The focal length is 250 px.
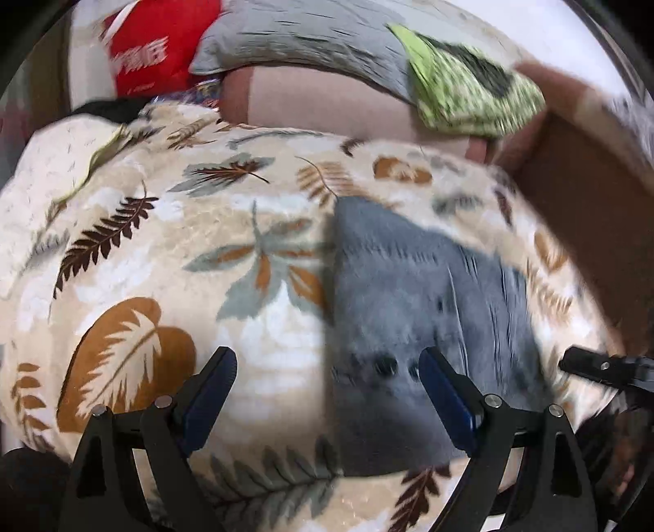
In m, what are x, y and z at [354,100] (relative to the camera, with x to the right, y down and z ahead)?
(0.073, -0.442, 0.500)

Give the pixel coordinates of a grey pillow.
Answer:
(302, 37)

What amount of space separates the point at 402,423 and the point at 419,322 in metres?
0.069

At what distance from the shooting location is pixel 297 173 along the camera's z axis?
0.349 metres

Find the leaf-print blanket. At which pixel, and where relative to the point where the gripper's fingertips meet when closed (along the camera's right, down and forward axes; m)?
(163, 254), offset (-0.160, -0.061, 0.081)

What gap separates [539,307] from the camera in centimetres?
25.9

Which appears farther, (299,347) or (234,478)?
(299,347)

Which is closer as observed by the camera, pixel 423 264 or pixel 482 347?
pixel 482 347

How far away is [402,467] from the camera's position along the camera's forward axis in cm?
10.4

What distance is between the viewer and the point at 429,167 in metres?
0.480

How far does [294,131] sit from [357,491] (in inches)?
23.59

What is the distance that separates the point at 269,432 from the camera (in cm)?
13.8

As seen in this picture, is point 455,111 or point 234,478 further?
point 455,111

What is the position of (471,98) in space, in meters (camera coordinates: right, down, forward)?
(0.356, -0.445, 0.415)

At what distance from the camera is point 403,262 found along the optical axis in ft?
0.624

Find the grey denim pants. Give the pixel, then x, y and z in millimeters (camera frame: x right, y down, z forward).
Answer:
[413,303], at (61, 15, 168)

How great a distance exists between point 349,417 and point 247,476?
0.254 ft

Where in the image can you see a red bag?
[155, 53]

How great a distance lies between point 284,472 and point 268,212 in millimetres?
252

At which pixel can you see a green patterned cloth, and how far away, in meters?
(469, 90), 0.405 meters

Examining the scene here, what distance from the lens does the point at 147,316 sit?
16.7cm

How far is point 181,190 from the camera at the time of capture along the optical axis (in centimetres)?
28.0
